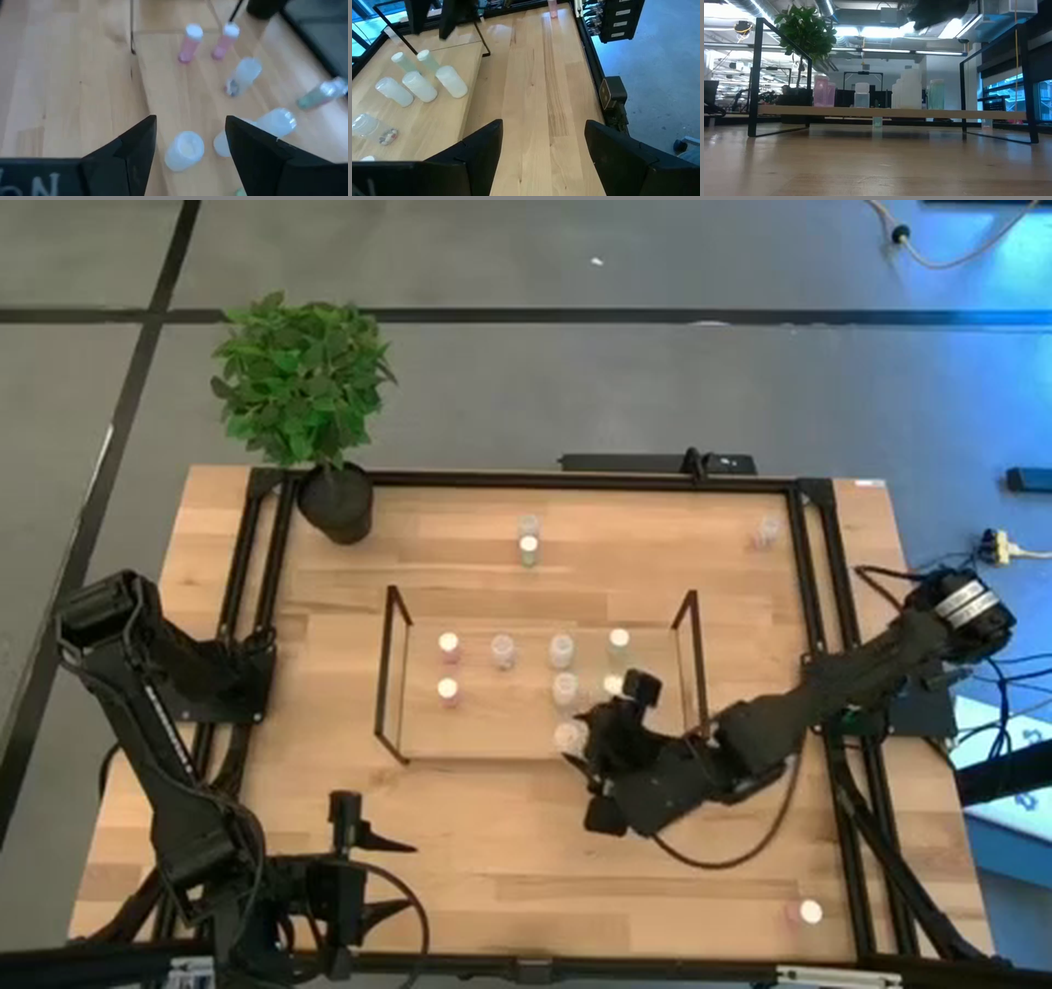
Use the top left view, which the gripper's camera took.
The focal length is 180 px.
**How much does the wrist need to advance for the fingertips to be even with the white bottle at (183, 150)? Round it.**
0.05 metres ahead.

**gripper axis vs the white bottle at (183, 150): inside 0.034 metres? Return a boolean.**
false

